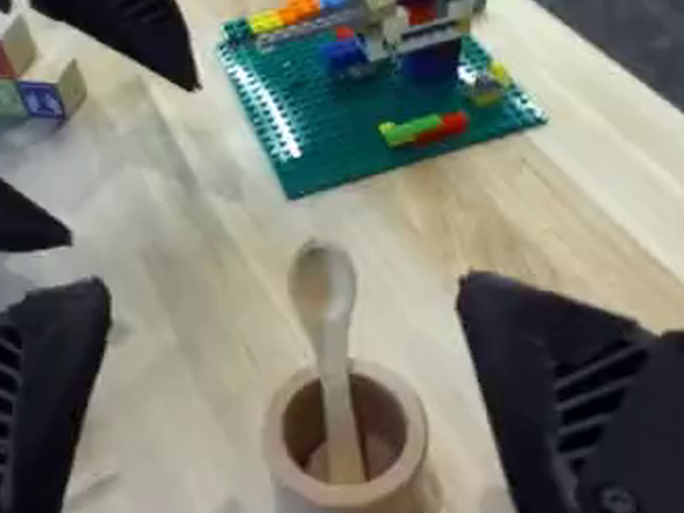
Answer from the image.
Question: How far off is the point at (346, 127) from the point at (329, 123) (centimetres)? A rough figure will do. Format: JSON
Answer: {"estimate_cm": 1}

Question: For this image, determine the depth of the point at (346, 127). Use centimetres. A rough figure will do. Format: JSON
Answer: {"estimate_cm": 45}

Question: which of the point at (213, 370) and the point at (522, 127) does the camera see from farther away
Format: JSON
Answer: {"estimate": "point at (522, 127)"}

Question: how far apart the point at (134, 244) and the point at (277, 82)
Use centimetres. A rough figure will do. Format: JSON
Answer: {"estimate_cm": 15}

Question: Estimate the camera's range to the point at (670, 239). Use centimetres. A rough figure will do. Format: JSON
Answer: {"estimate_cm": 39}

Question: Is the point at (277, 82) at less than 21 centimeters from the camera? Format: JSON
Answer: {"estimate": false}

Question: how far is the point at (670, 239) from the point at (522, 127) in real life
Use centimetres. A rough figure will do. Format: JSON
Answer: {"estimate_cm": 10}

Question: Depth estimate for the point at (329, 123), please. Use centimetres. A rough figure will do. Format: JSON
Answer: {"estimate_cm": 45}

